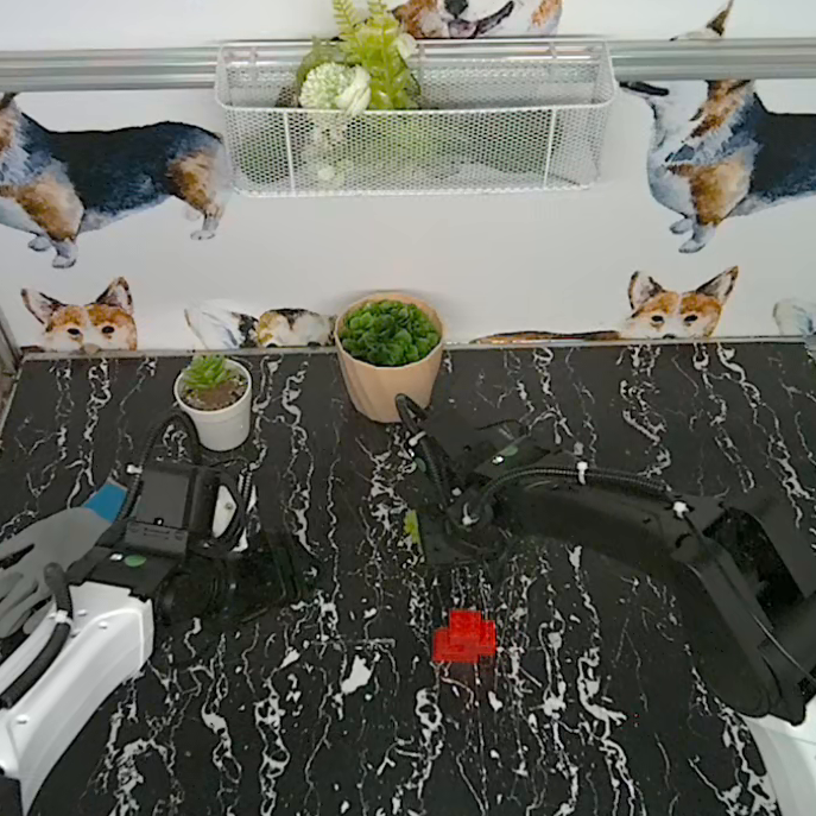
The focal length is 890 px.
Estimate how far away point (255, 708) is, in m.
0.915
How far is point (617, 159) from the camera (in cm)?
100.6
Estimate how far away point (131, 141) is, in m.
1.025
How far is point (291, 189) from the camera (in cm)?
92.8
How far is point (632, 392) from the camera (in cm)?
119.5
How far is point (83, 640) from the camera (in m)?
0.559
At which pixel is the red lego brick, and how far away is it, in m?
(468, 637), 0.912 m
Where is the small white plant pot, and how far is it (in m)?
(217, 390), 1.092 m
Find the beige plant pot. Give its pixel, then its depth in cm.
(388, 343), 109.2 cm
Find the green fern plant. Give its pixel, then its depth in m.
(367, 63), 0.842 m
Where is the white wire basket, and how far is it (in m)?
(302, 116), 0.860 m
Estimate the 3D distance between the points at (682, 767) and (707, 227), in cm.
67.0
